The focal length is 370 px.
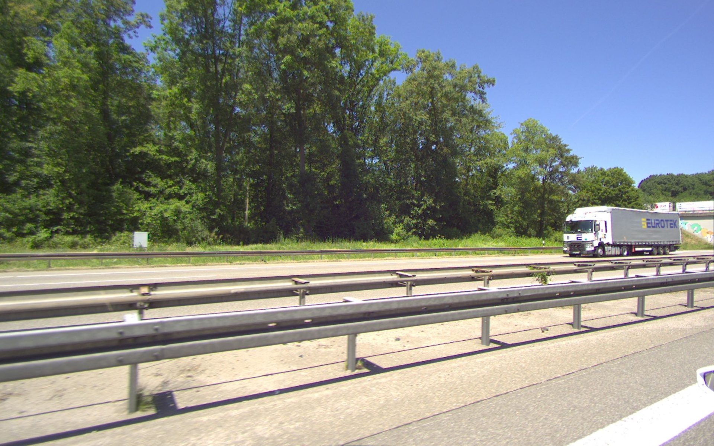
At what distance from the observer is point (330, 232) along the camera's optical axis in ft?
136

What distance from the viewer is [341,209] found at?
4270cm

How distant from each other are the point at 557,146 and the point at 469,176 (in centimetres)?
1453

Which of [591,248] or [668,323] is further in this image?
[591,248]

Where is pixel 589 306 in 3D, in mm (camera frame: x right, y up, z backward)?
(4548, -1539, -7235)

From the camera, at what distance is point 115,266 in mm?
17642

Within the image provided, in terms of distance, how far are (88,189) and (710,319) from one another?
37.0 metres

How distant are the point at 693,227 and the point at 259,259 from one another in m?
90.1

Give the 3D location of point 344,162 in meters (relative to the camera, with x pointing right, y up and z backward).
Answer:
(-1.73, 7.02, -42.34)

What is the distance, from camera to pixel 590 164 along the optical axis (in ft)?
259

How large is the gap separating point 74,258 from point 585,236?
36.0 m

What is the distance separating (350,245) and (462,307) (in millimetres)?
25786

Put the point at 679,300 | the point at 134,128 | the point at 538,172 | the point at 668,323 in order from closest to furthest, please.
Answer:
the point at 668,323
the point at 679,300
the point at 134,128
the point at 538,172

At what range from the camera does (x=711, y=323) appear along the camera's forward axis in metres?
5.96

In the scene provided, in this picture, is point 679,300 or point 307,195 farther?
point 307,195

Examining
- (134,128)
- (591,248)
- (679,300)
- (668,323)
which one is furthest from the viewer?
(134,128)

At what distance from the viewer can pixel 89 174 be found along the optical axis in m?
31.2

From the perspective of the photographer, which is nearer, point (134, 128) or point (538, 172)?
point (134, 128)

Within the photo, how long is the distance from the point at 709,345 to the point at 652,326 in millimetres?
1024

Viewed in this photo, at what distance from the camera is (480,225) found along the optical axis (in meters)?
56.3

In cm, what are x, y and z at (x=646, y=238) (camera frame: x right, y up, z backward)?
(2643, -112, -3373)

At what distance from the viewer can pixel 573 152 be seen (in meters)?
55.1

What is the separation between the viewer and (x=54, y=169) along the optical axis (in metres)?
28.1
